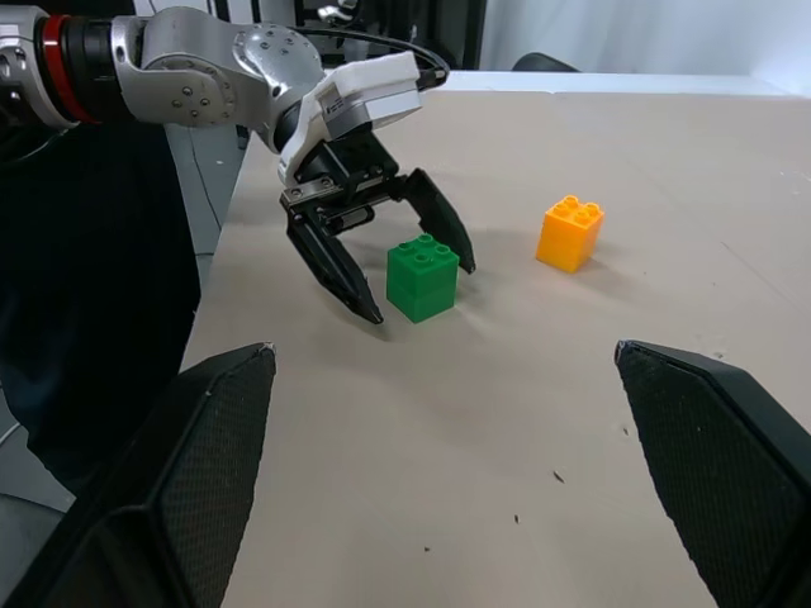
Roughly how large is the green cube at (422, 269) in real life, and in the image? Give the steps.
True span ≈ 4.9 cm
Edge pixels: (422, 234), (422, 319)
Apparent span = 319 − 234 = 85 px
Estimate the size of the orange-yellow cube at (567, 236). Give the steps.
True span ≈ 4.7 cm
Edge pixels: (557, 268), (579, 202)
Apparent span = √((579 − 557)² + (268 − 202)²) = 70 px
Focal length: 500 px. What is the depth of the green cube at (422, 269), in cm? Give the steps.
Distance from the camera = focal length × true span ÷ apparent span = 500 × 4.9 ÷ 85 = 28.8 cm
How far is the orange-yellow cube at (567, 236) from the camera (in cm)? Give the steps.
Distance from the camera = focal length × true span ÷ apparent span = 500 × 4.7 ÷ 70 = 33.6 cm
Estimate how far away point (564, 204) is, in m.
0.324
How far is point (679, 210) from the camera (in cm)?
40.8
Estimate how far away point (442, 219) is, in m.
0.309
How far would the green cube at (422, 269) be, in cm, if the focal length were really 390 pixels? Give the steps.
Distance from the camera = focal length × true span ÷ apparent span = 390 × 4.9 ÷ 85 = 22.5 cm
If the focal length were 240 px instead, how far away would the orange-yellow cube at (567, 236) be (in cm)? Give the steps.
Distance from the camera = focal length × true span ÷ apparent span = 240 × 4.7 ÷ 70 = 16.1 cm
